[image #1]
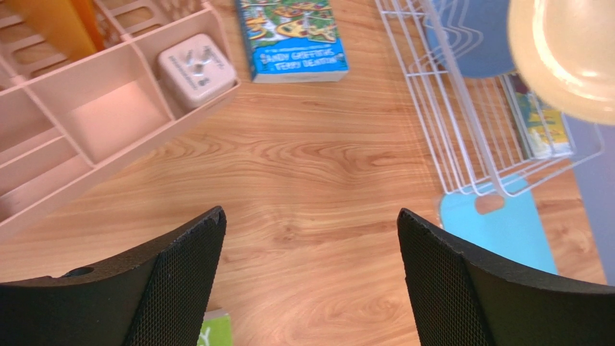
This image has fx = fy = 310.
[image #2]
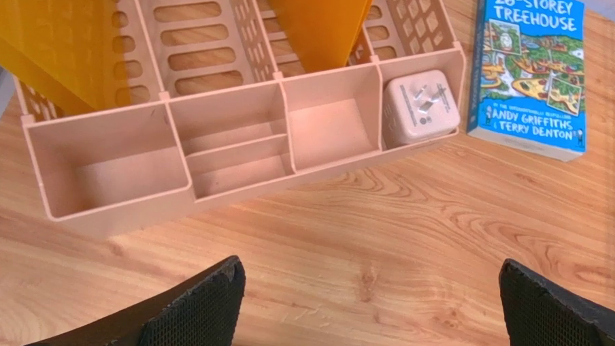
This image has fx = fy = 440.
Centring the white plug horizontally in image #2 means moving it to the left.
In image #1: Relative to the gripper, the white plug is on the left.
